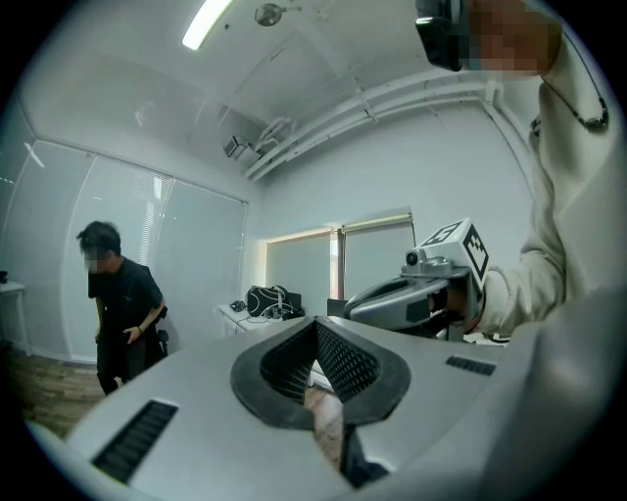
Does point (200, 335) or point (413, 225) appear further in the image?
point (200, 335)

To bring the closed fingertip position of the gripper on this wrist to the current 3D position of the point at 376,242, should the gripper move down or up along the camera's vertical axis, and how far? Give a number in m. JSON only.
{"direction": "up", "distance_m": 0.112}

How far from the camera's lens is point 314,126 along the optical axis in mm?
1302

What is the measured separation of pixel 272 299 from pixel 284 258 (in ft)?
2.104

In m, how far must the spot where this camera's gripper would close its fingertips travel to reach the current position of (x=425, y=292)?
0.107

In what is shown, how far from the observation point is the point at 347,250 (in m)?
1.503

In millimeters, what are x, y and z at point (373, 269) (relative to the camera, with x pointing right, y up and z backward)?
(560, -197, -1302)

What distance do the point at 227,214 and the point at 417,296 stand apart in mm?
2299

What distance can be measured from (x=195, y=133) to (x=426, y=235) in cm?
300.5

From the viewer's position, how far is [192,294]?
1475 millimetres

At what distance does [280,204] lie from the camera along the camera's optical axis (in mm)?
2067

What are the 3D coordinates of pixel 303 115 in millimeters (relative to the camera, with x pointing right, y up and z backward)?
(-140, 1894, -1691)

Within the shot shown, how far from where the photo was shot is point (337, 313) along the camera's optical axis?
119.3 cm

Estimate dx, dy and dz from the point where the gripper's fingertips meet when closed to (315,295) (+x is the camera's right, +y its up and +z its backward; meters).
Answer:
(0.024, -0.465, -1.483)

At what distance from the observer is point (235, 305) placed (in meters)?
1.472

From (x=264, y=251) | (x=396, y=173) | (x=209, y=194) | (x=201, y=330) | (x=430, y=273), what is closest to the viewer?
(x=430, y=273)

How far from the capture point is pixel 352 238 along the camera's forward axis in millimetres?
1492

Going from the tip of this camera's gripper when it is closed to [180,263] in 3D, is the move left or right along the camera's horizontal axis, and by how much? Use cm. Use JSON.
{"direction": "left", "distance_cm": 157.8}

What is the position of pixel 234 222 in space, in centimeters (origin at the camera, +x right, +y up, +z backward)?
(-114.5, 37.8, -200.2)

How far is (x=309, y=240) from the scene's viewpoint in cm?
179.6

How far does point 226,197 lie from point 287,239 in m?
1.096

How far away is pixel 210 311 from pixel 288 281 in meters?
1.118

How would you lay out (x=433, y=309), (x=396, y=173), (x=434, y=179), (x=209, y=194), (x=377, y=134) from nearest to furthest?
1. (x=433, y=309)
2. (x=434, y=179)
3. (x=396, y=173)
4. (x=377, y=134)
5. (x=209, y=194)

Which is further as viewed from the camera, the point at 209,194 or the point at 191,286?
the point at 209,194

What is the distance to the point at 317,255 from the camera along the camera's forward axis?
1.672 m

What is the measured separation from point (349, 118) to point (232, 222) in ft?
6.423

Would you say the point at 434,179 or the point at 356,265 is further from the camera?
the point at 356,265
